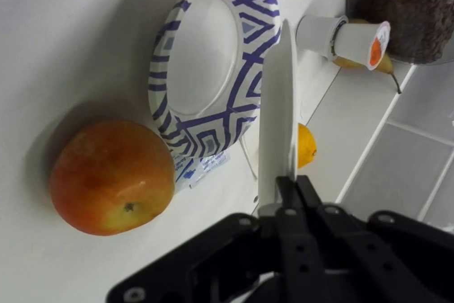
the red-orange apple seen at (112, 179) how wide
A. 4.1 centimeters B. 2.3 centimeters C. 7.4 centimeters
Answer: C. 7.4 centimeters
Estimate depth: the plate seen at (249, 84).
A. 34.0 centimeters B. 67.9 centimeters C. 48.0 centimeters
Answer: A. 34.0 centimeters
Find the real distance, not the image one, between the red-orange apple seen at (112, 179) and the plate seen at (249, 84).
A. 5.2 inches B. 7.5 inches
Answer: B. 7.5 inches
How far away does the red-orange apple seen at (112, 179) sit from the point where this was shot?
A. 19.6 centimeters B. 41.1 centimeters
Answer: A. 19.6 centimeters
